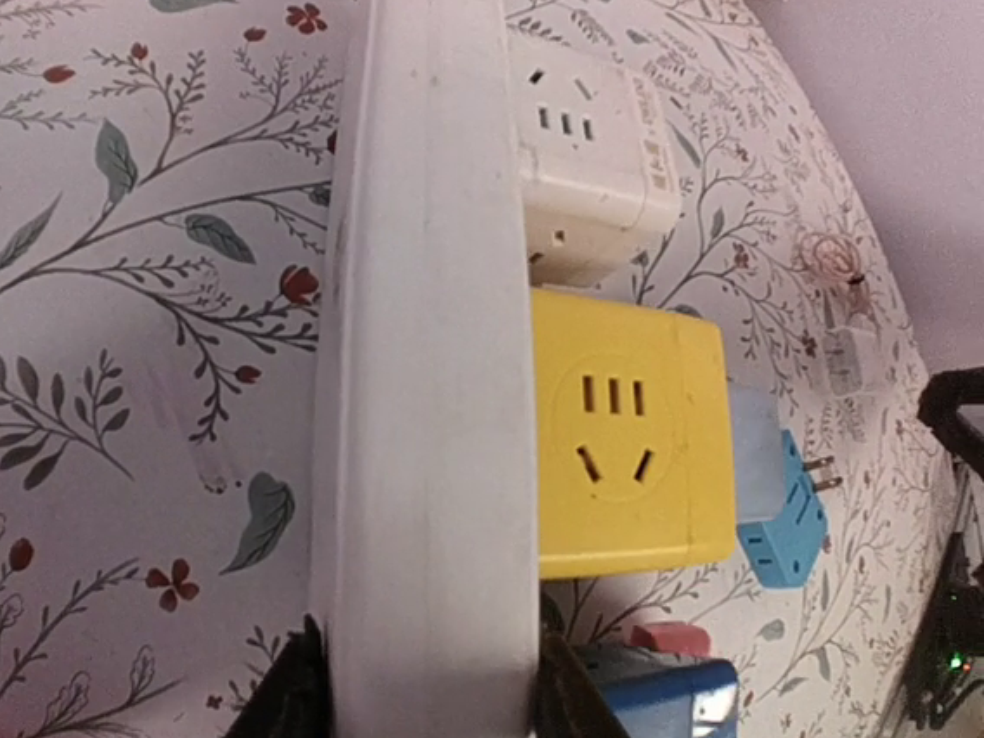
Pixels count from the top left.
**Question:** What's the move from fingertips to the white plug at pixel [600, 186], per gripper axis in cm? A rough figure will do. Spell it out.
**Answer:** Right four centimetres / up seven centimetres / forward eight centimetres

